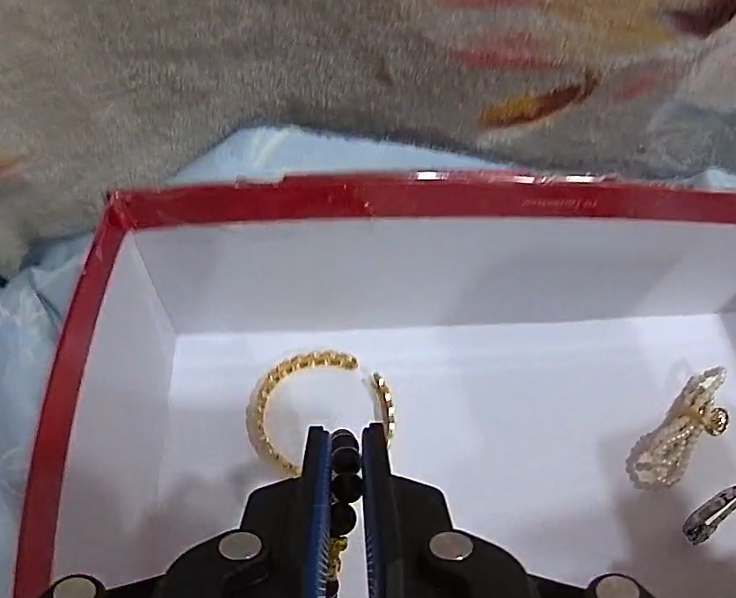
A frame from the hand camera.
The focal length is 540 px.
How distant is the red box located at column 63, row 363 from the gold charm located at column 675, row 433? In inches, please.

That's roughly 9.5 inches.

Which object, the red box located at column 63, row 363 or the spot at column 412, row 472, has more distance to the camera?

the spot at column 412, row 472

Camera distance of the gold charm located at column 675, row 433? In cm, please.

Approximately 21.2 centimeters.

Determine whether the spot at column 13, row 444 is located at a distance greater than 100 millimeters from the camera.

yes

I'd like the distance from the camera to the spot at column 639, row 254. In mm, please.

213 millimeters or so.

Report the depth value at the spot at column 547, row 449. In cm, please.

21.5 centimeters.

